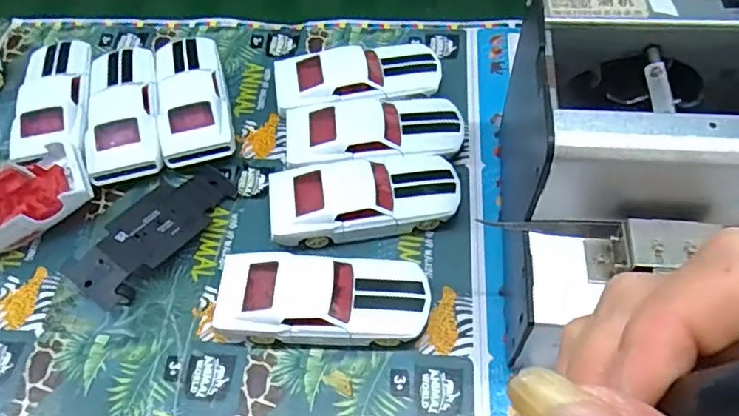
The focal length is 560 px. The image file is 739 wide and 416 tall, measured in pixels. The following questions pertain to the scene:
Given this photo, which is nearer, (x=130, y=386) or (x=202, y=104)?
(x=130, y=386)

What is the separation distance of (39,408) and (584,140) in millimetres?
349

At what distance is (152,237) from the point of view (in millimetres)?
379

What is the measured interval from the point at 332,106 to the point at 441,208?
111 mm

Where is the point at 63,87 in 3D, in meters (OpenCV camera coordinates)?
(-0.241, -0.095, 0.444)

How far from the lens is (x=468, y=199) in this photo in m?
0.405

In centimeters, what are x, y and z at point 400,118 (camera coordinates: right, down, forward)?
(2.3, -6.6, 41.7)

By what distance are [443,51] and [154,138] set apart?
0.246 meters

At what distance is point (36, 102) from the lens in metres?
0.432

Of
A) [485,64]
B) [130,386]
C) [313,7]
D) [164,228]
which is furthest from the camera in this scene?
[313,7]

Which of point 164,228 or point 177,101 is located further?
point 177,101

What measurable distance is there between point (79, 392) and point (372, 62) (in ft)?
1.001

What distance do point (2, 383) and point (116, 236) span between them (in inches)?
4.40

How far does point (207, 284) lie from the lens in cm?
38.2

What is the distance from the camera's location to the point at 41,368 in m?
0.358

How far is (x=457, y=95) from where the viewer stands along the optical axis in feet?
1.509

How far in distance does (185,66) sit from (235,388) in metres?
0.257

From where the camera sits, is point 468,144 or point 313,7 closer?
point 468,144

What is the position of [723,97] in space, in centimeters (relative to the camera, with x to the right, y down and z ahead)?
(20.3, -6.4, 32.5)

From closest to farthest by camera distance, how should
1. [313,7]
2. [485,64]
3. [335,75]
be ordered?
[335,75]
[485,64]
[313,7]

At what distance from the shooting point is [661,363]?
114mm

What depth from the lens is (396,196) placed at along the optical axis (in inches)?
14.99

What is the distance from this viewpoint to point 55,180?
1.319ft
